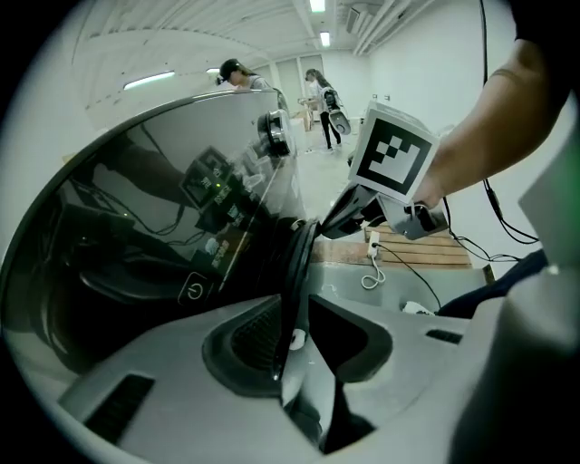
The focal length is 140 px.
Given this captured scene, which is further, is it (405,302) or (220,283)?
(405,302)

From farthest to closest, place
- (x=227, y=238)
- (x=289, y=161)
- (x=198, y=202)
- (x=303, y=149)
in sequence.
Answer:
(x=303, y=149) > (x=289, y=161) > (x=227, y=238) > (x=198, y=202)

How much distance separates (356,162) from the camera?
102mm

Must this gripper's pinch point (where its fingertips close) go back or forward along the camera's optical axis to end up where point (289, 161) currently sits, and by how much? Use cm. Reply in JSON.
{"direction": "forward", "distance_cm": 10.4}

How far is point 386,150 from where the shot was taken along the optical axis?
8.3 cm

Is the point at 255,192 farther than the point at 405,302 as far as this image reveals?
No

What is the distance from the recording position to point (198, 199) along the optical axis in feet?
0.21

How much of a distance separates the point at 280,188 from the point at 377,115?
0.434 feet

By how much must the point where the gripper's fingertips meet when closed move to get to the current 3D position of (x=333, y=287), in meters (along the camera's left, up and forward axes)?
(-0.235, -0.291, 0.640)

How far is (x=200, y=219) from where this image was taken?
65 millimetres

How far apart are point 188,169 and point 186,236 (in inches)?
1.30

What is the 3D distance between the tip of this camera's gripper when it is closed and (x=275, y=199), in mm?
104

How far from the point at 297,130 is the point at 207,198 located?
3223 millimetres

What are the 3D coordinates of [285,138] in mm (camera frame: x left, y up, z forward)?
(8, 108, 143)

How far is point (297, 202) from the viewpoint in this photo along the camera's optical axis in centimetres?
26.0

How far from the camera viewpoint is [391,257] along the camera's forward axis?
78.3 centimetres

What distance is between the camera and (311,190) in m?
1.80

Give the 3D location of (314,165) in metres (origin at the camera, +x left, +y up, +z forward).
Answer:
(-0.405, 1.118, 2.235)

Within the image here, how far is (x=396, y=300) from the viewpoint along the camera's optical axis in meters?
0.61

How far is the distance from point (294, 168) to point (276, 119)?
0.364 ft

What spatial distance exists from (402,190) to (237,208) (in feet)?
0.44

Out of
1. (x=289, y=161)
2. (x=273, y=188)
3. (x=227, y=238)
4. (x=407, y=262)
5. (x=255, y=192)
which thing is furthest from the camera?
(x=407, y=262)

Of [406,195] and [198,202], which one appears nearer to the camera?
[198,202]

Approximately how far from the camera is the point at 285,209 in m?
0.19

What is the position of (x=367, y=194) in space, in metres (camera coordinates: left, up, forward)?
(-0.078, 0.036, 0.127)

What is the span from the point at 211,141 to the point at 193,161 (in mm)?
20

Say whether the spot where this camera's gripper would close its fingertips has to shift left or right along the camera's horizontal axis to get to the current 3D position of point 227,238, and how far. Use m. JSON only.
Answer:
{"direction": "left", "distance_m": 0.051}
